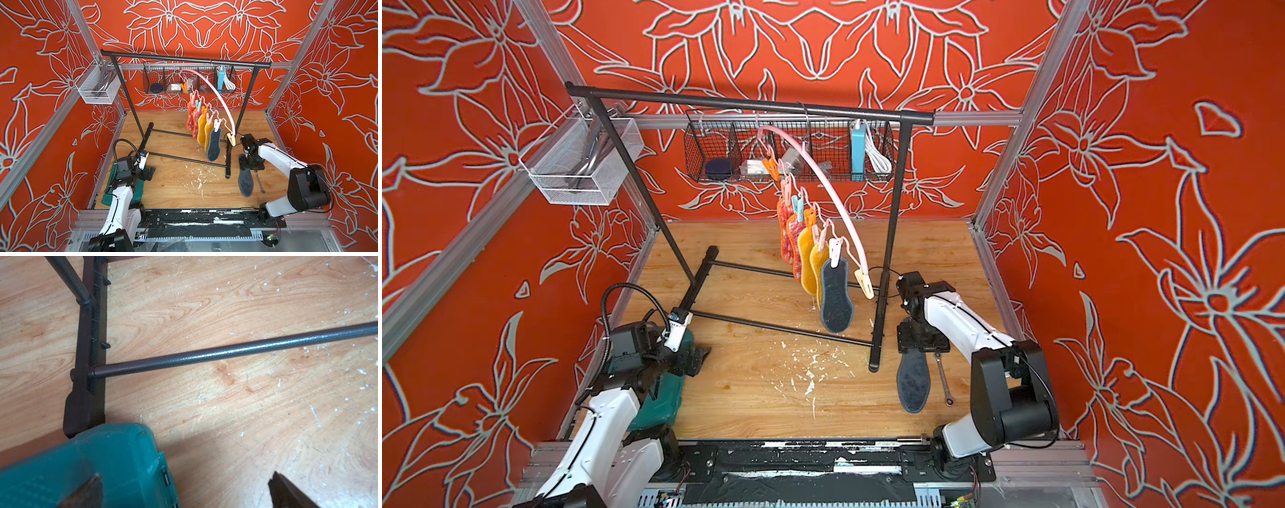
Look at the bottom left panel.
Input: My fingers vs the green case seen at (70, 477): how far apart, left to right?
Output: My estimate is 7.3 centimetres left.
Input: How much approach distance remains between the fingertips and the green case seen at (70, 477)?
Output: 1.1 centimetres along the approach axis.
